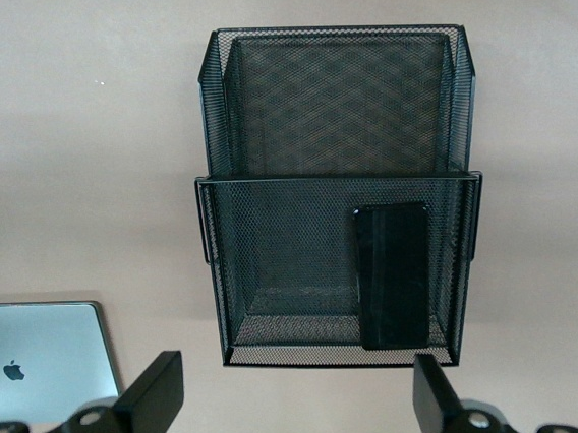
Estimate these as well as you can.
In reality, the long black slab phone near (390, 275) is 2.7 inches wide.
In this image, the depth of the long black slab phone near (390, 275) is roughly 15.3 inches.
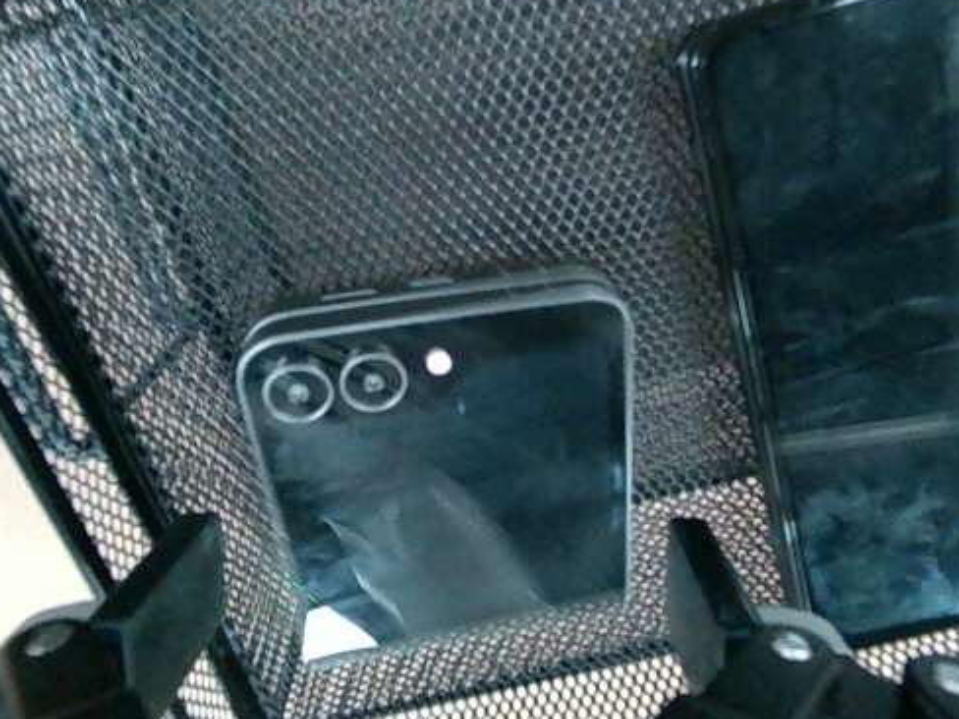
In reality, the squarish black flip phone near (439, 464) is 3.1 inches wide.
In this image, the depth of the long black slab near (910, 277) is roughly 6.0 inches.
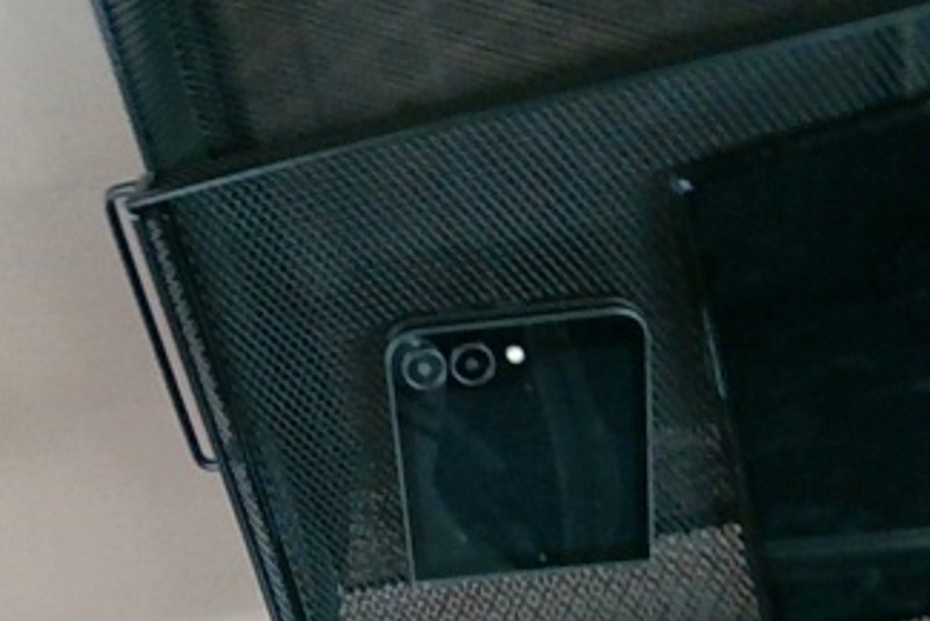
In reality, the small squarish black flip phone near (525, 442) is 2.7 inches wide.
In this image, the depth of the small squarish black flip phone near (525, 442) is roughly 12.3 inches.
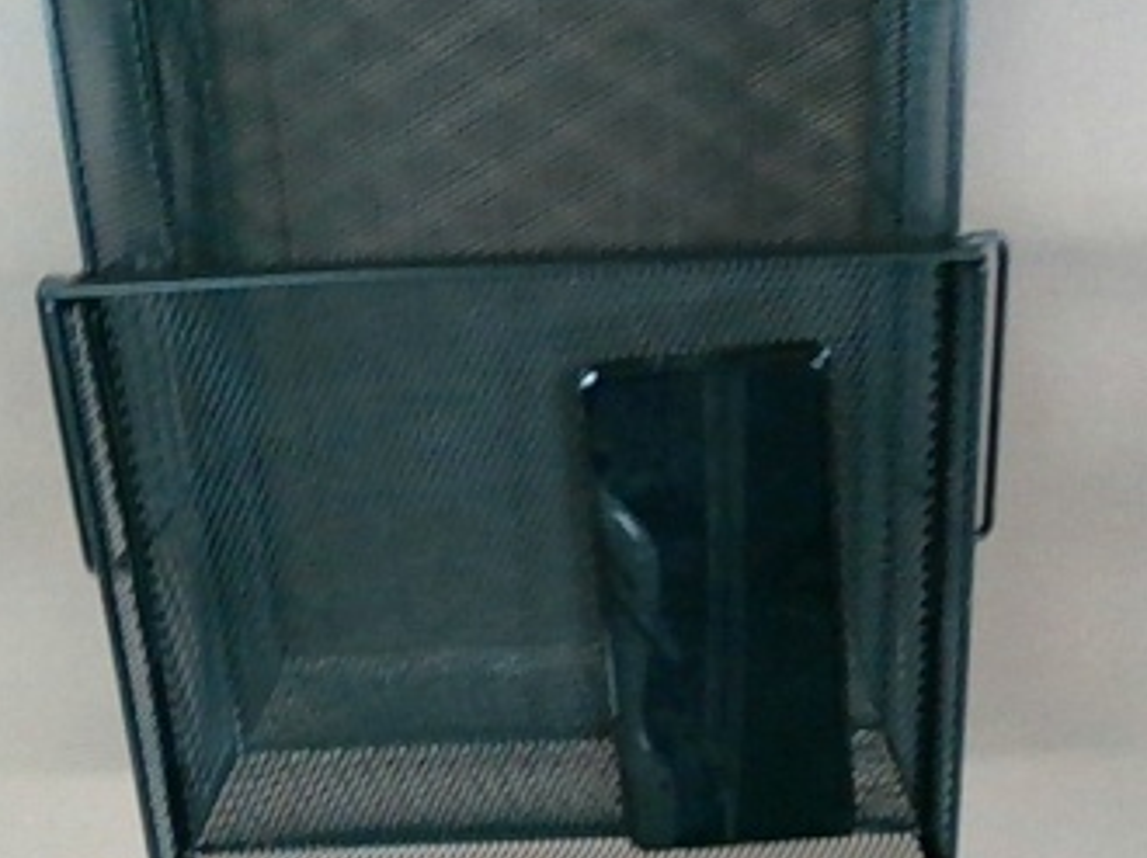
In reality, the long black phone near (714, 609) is 2.7 inches wide.
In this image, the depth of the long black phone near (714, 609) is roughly 15.5 inches.
